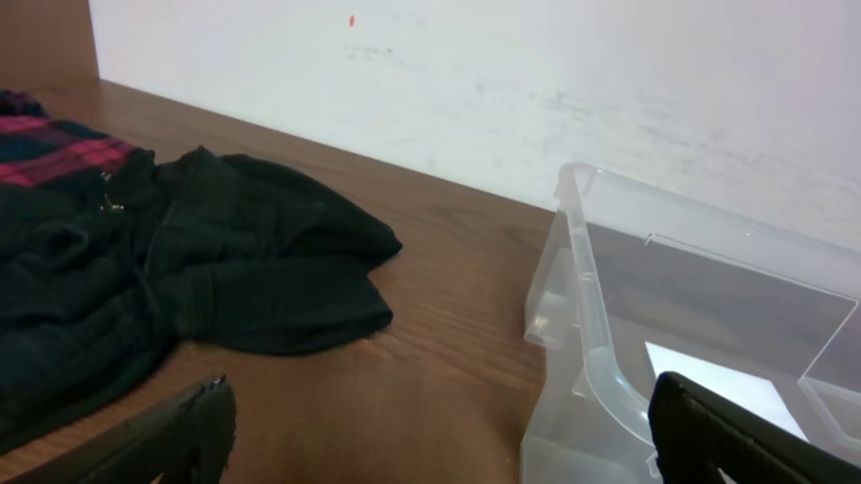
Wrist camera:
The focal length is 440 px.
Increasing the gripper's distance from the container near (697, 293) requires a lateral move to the left.
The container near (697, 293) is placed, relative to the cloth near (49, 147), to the right in this shot.
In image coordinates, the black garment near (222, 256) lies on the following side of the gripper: left.
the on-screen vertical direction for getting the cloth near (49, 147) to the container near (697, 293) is down
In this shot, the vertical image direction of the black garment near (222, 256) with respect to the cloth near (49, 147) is down.
